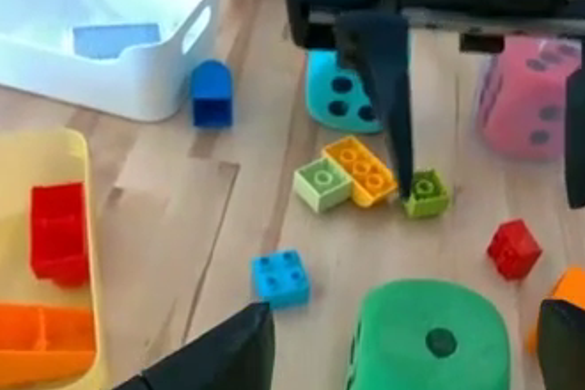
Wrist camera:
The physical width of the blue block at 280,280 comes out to 1.4 inches.
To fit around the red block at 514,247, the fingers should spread 1.3 inches.
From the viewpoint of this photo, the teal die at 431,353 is 11.6 inches away.
